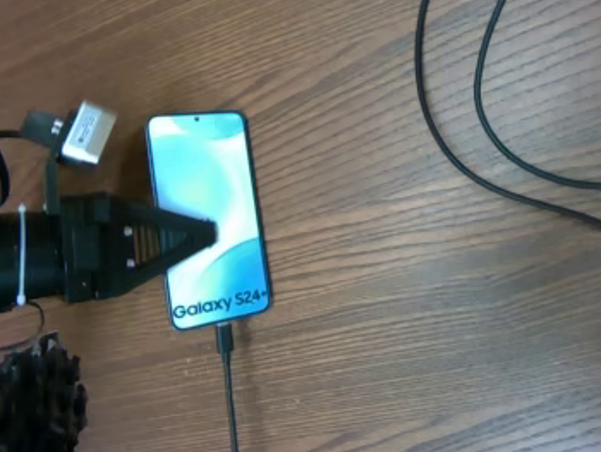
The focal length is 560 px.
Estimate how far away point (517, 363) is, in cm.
39.0
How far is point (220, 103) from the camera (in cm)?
45.3
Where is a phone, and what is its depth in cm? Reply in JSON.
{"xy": [200, 145], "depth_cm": 43.6}
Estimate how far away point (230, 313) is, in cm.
42.6
